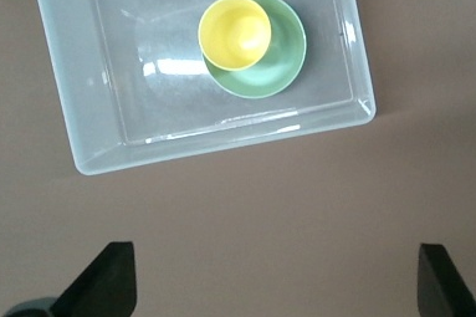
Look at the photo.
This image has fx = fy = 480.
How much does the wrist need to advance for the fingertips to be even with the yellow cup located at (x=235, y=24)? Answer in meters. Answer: 0.363 m forward.
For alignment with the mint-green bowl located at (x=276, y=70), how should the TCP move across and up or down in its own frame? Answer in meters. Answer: It's 0.025 m to the left and 0.052 m up in the gripper's frame.
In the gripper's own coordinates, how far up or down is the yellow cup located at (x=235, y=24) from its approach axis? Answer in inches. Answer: In the gripper's frame, the vertical correction needed to align with the yellow cup located at (x=235, y=24) is 4.0 in up.
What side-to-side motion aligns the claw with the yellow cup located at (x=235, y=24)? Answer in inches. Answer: Approximately 2.6 in to the left.
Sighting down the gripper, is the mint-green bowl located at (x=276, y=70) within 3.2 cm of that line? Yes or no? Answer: no
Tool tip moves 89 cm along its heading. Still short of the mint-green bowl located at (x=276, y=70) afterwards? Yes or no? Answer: no
